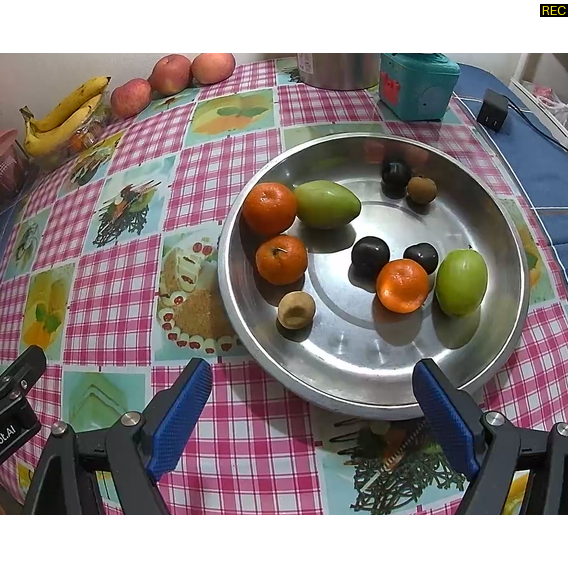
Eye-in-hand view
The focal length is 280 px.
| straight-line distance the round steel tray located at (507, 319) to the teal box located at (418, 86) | 250 mm. |
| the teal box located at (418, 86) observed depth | 217 mm. |
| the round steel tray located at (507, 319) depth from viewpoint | 147 mm. |
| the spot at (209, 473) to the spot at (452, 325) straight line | 202 mm. |
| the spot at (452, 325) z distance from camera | 174 mm. |
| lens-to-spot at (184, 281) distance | 223 mm. |
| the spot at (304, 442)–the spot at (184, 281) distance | 156 mm. |
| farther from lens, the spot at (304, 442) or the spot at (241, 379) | The spot at (241, 379). |
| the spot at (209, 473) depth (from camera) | 155 mm. |
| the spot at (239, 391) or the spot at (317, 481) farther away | The spot at (239, 391). |
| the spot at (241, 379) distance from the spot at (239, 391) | 9 mm. |
